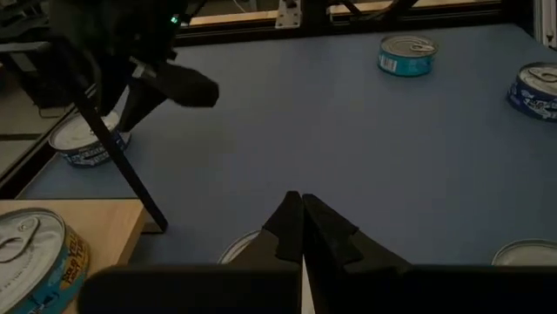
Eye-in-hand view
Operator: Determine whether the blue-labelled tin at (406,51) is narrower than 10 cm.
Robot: yes
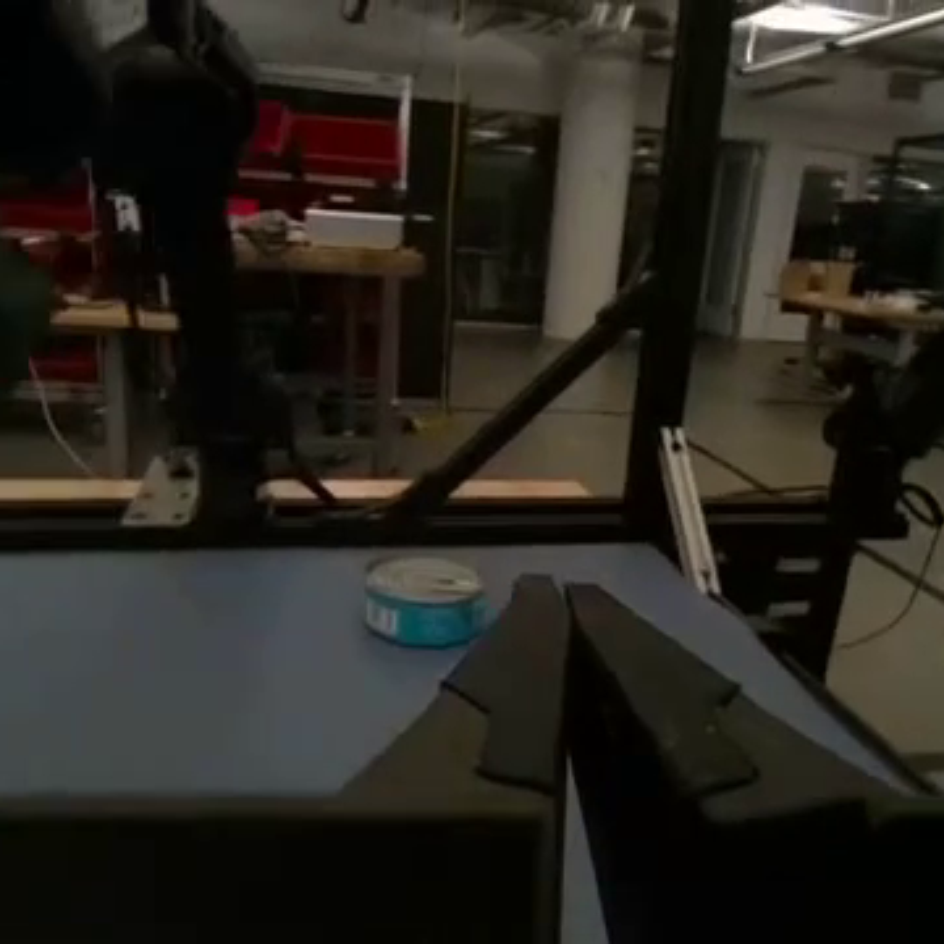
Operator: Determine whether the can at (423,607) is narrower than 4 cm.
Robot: no
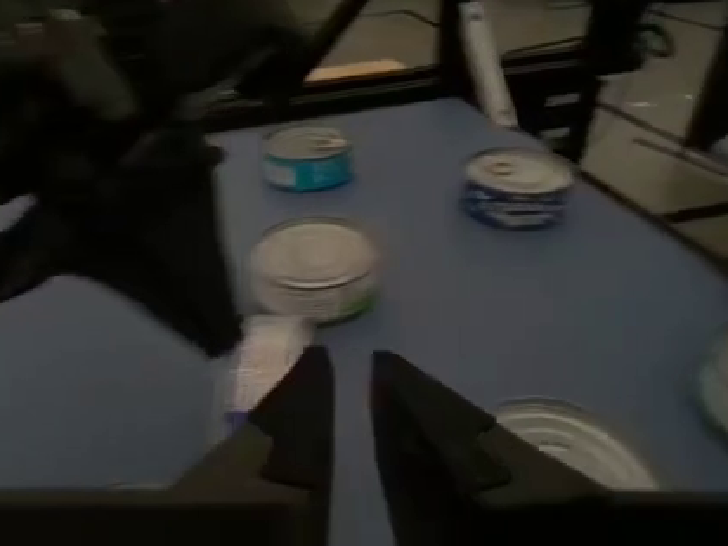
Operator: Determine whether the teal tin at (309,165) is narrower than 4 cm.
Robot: no
